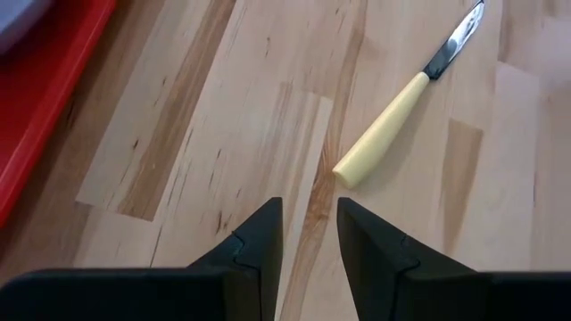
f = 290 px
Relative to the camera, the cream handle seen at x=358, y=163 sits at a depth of 19 centimetres.
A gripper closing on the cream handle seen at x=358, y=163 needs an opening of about 2 centimetres.
